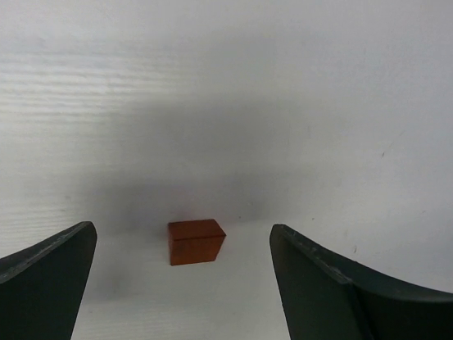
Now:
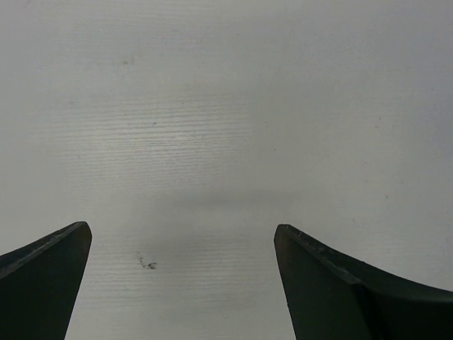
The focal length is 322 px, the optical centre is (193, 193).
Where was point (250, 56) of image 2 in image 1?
out of view
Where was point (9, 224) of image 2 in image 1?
out of view
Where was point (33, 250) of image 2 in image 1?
on the gripper
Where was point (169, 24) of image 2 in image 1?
out of view
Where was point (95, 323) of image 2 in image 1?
out of view
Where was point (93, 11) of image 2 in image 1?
out of view
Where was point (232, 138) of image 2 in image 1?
out of view
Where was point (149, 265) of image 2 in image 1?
out of view
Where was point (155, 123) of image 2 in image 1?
out of view
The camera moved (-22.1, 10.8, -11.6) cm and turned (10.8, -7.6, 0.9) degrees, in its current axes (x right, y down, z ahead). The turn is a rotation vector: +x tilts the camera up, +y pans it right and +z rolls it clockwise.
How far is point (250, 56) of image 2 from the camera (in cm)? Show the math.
Same point in image 1: out of view, so can't triangulate
Depth by eye: about 29.0 cm
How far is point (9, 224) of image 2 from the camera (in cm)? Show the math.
Same point in image 1: out of view, so can't triangulate
Depth by eye: about 28.6 cm
